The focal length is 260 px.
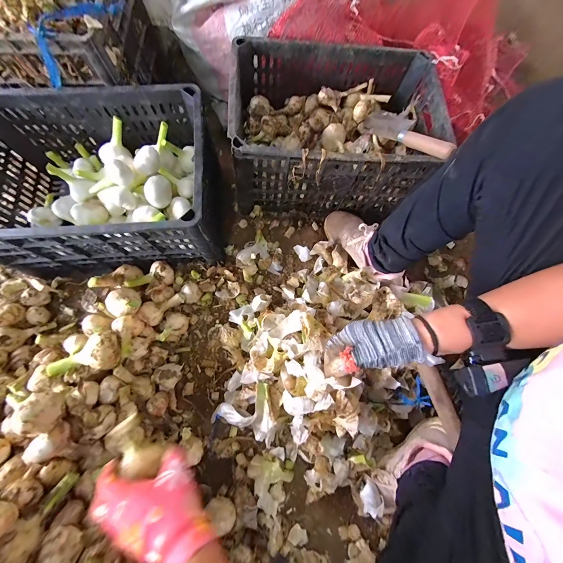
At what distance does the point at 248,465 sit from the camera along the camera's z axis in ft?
1.734

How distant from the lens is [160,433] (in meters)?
0.515

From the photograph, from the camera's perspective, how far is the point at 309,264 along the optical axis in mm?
652

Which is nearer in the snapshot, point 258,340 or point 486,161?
point 486,161

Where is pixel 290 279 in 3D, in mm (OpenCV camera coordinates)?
(23, -6, 631)

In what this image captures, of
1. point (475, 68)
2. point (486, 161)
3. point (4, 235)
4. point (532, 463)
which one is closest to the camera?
point (532, 463)

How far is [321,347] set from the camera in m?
0.472

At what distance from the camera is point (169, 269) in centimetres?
56.9

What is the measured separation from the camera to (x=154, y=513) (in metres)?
0.278

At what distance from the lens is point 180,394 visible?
556 mm

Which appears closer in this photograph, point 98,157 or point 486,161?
point 486,161

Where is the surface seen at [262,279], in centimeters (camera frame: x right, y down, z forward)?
(-4.6, -0.4, 61.5)

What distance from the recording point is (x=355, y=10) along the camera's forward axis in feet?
1.757

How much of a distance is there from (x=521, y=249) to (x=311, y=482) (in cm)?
52.2

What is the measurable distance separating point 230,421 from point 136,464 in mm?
213

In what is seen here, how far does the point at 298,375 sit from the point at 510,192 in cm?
41.6

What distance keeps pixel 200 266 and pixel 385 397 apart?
0.490m

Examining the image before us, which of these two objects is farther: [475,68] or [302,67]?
[475,68]

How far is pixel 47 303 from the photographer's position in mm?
584

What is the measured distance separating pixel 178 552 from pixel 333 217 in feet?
2.047

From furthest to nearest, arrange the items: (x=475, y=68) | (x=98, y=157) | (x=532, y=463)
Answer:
(x=475, y=68) → (x=98, y=157) → (x=532, y=463)

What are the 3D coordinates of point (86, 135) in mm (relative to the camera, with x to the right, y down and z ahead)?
(-409, -307, 540)

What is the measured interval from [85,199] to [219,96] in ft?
1.448
